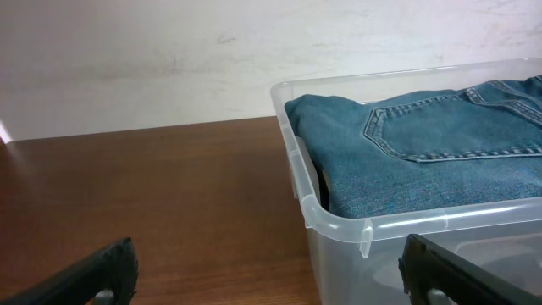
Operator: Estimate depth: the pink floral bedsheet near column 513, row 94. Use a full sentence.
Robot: I can't answer that: there isn't a pink floral bedsheet in the photo.
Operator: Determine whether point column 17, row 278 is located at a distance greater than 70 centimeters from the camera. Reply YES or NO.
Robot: NO.
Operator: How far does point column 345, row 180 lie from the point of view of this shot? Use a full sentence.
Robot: Point column 345, row 180 appears at a camera distance of 21.5 centimeters.
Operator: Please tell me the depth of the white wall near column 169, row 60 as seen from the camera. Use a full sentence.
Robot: Along the camera's viewing axis, the white wall near column 169, row 60 is 56.0 centimeters out.
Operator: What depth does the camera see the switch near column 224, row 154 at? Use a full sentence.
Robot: I can't answer that: there isn't a switch in the photo.
